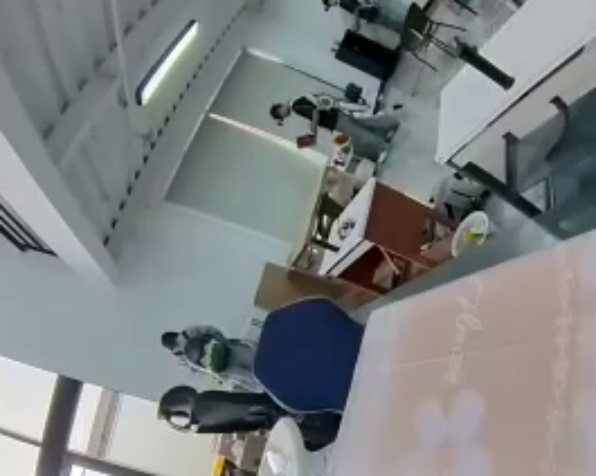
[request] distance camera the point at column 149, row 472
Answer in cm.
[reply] It's about 305.2 centimeters away.
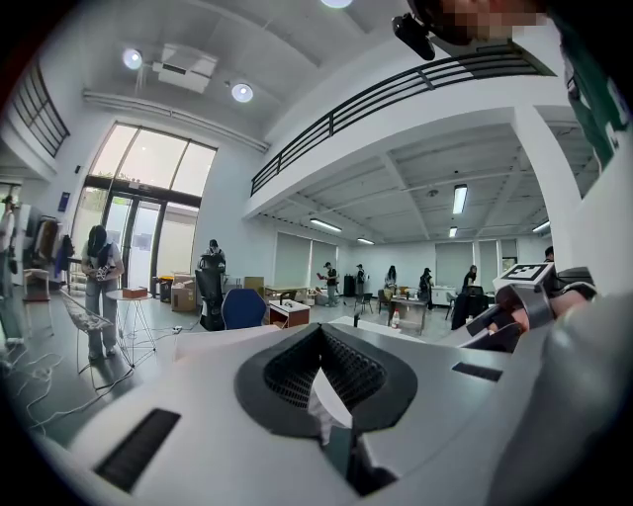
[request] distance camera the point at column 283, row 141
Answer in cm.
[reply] It's about 327.2 centimeters away.
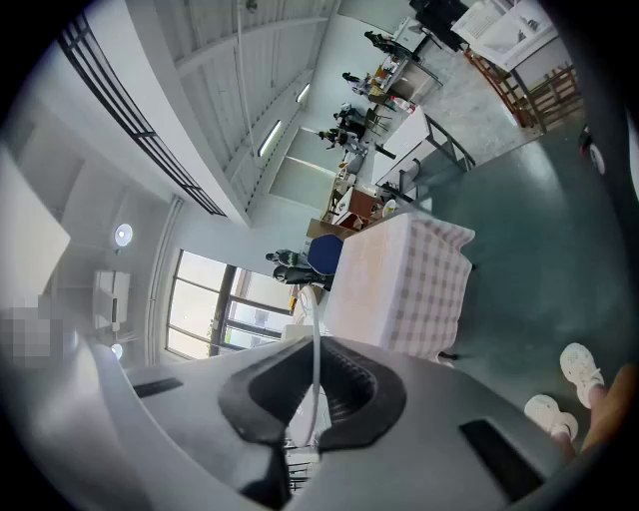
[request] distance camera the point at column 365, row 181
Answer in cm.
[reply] It's about 352.0 centimeters away.
